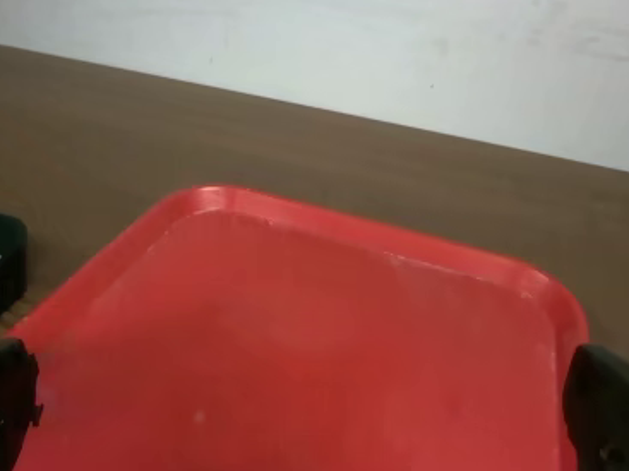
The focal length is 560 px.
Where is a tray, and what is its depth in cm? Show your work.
Location: (280, 338)
Edges: (12, 331), (587, 331)
Size in the image = 587 − 12 = 575 px
Physical size ≈ 33.3 cm
Depth = focal length × physical size ÷ size in the image = 560 × 33.3 ÷ 575 = 32.4 cm
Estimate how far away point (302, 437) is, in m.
0.274
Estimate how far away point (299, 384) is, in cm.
30.2
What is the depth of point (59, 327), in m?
0.322
